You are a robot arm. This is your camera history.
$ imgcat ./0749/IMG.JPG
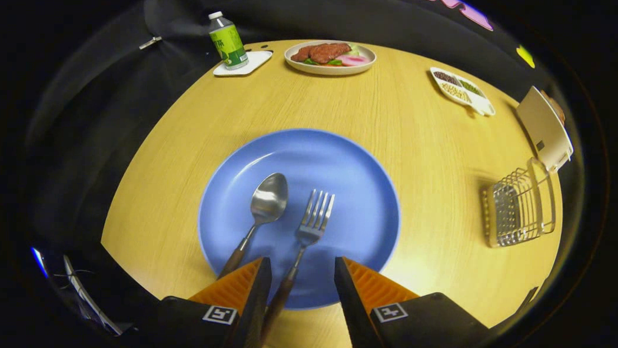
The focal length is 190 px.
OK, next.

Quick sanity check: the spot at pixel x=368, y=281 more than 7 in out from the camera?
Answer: No
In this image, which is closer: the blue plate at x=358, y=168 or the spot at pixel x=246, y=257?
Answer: Of the blue plate at x=358, y=168 and the spot at pixel x=246, y=257, the lower depth value goes to the spot at pixel x=246, y=257.
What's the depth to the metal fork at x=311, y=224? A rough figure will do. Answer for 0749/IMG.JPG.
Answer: The metal fork at x=311, y=224 sits 7 in from the camera.
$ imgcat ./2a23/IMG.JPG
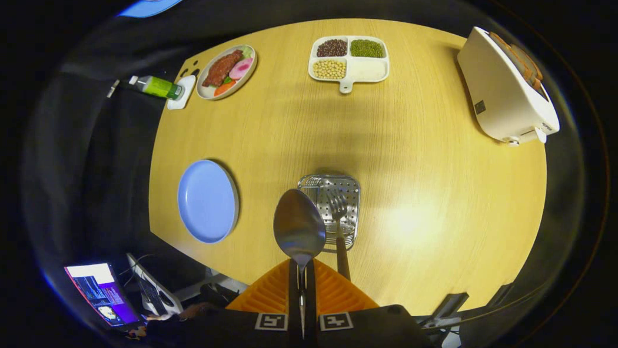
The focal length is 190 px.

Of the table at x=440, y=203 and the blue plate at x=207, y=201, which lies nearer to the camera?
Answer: Looking at the table at x=440, y=203 and the blue plate at x=207, y=201, the camera sits closer to the table.
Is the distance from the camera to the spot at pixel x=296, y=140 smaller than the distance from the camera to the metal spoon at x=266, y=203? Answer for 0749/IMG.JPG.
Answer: No
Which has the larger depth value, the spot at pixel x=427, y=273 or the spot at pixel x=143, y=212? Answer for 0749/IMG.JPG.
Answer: Between the spot at pixel x=427, y=273 and the spot at pixel x=143, y=212, the object deeper in the scene is the spot at pixel x=143, y=212.
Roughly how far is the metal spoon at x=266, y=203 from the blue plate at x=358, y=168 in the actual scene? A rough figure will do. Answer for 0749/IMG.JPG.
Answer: The metal spoon at x=266, y=203 and the blue plate at x=358, y=168 are 4 in apart.
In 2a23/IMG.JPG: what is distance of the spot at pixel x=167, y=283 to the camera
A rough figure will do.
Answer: The spot at pixel x=167, y=283 has a depth from the camera of 31 in.
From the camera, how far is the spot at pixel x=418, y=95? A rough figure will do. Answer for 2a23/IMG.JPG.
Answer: The depth of the spot at pixel x=418, y=95 is 11 in.
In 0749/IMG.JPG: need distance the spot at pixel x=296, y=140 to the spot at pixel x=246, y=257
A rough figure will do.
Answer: Between the spot at pixel x=296, y=140 and the spot at pixel x=246, y=257, the distance is 7 in.
